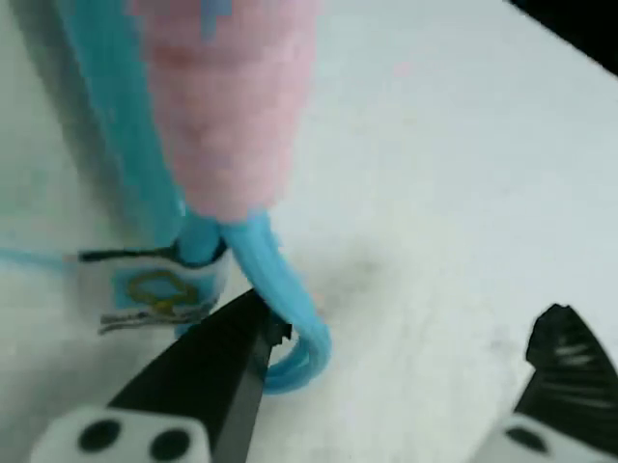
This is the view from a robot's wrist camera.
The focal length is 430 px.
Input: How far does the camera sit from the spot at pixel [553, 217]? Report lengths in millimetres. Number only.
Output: 226
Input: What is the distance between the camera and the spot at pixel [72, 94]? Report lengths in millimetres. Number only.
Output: 185
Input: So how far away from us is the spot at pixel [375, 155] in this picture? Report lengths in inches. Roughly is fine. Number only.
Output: 8
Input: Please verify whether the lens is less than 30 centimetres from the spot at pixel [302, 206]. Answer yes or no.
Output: Yes.
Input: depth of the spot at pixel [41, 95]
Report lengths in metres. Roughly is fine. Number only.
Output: 0.18
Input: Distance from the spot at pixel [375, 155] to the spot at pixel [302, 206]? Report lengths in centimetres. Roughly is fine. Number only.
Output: 5
